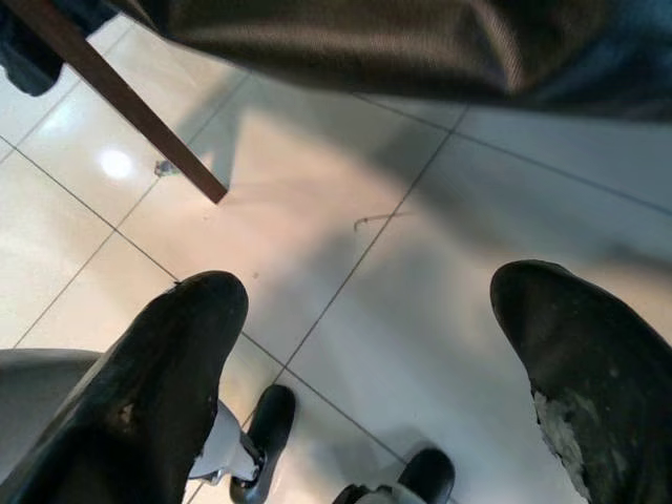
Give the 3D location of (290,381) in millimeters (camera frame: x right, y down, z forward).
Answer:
(-75, 237, 729)

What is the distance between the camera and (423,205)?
2.771 feet

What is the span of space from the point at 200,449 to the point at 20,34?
0.719m

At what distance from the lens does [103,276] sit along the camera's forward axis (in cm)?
95.0

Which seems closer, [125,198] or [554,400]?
[554,400]

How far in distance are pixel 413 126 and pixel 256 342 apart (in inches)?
22.21

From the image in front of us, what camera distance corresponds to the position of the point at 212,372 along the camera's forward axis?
0.081m

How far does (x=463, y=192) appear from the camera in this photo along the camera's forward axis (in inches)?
33.33

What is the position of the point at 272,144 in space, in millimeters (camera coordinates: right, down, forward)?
(-147, -237, 1011)

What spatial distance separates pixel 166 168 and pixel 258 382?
0.616m

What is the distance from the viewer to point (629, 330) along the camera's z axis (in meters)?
0.066

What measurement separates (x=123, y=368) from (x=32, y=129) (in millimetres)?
1614

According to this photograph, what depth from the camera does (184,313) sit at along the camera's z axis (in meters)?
0.074

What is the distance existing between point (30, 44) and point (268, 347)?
22.82 inches

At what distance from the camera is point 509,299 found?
92 mm

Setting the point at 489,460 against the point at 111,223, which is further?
the point at 111,223

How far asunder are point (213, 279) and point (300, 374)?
0.673 meters

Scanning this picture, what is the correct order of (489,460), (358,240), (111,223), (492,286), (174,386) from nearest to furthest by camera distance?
(174,386) < (492,286) < (489,460) < (358,240) < (111,223)

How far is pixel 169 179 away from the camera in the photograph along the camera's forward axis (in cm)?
104.7

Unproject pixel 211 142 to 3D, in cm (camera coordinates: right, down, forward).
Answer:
(-30.9, -25.7, 107.0)

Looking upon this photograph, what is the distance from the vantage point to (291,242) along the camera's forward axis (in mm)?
867

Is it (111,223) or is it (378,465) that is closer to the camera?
(378,465)

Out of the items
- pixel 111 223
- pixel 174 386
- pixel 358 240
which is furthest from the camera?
pixel 111 223
